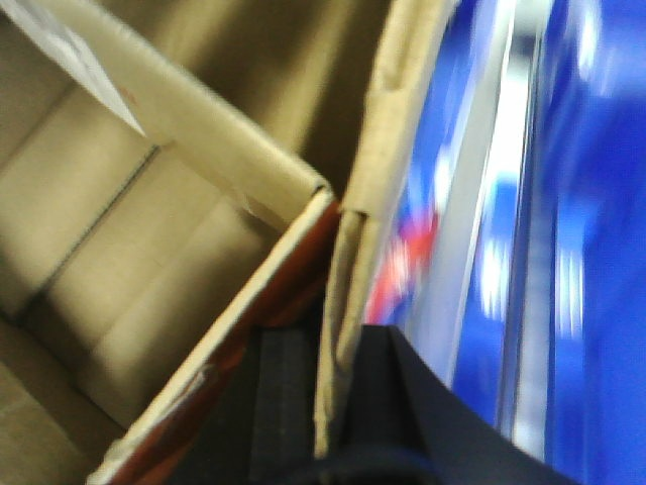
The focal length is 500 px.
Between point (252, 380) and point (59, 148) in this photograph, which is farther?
point (59, 148)

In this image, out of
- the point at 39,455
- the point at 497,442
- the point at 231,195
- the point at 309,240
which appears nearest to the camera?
the point at 497,442

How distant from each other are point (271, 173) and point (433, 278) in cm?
29.0

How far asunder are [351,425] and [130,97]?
0.156 meters

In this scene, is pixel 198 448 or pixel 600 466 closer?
pixel 198 448

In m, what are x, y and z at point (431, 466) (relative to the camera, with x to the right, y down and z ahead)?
(0.014, 0.030, 0.063)

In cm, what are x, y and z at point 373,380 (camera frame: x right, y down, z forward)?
(0.9, 2.7, 8.9)

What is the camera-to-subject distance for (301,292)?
0.126 metres

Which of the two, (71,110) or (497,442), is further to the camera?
(71,110)

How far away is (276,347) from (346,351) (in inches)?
0.65

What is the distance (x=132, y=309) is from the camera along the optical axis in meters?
0.281

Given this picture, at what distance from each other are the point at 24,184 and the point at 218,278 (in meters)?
0.132

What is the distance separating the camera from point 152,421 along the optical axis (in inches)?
4.37

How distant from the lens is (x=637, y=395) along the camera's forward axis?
29.9cm

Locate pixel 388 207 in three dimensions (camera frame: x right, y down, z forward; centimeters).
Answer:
(1.2, -0.4, 9.2)

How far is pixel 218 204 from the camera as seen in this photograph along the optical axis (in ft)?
0.964

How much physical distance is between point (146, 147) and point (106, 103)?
0.047 m

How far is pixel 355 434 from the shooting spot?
7.7 cm

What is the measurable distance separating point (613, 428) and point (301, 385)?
308 mm

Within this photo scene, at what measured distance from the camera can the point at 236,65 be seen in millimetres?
313

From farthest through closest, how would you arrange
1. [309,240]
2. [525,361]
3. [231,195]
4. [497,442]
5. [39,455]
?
1. [525,361]
2. [231,195]
3. [39,455]
4. [309,240]
5. [497,442]

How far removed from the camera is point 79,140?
1.002 ft

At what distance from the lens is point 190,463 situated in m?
0.069
